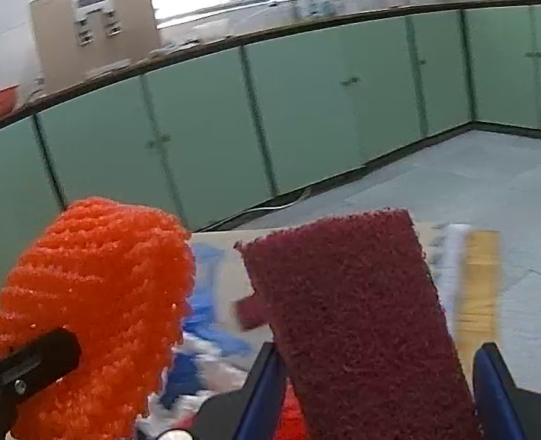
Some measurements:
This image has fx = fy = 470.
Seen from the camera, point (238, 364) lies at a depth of 0.33 m.
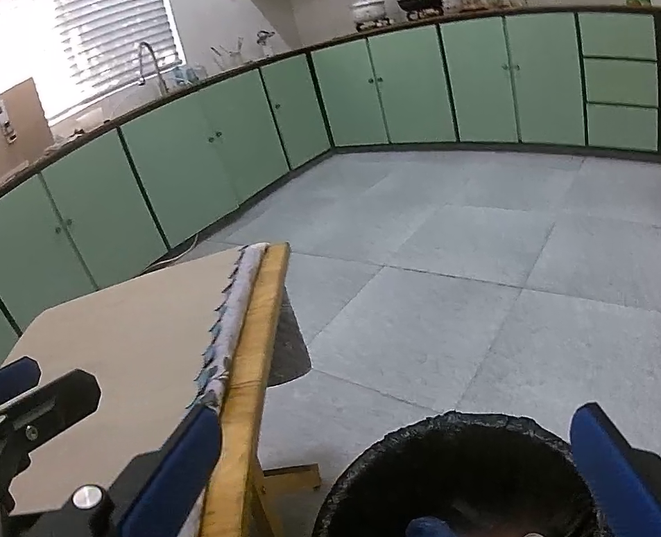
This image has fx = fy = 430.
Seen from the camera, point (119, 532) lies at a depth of 0.07 m.
